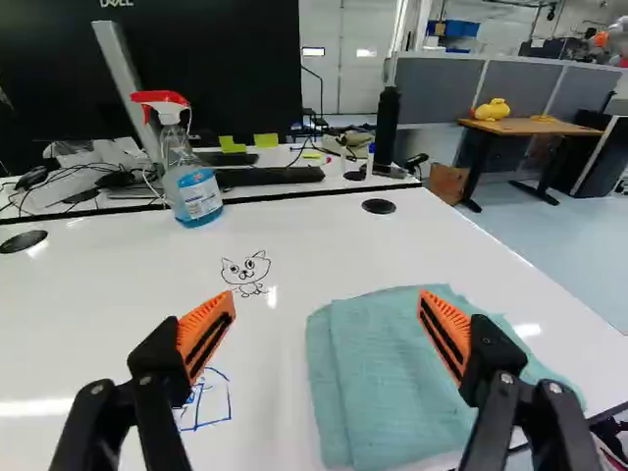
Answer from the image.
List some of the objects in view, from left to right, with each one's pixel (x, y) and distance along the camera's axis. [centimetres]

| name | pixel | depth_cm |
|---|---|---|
| black computer mouse | [117, 179] | 66.9 |
| spray bottle | [191, 189] | 50.1 |
| yellow sticky note | [228, 144] | 73.2 |
| black computer monitor | [236, 63] | 57.8 |
| yellow sticky note | [268, 139] | 76.2 |
| yellow sticky note | [307, 154] | 100.0 |
| teal cloth | [384, 397] | 23.6 |
| black cylindrical bottle | [390, 98] | 76.5 |
| gray cubicle partition | [432, 89] | 200.4 |
| yellow rubber duck | [497, 109] | 197.9 |
| wooden top desk | [509, 126] | 196.3 |
| gray cubicle partition | [527, 87] | 207.7 |

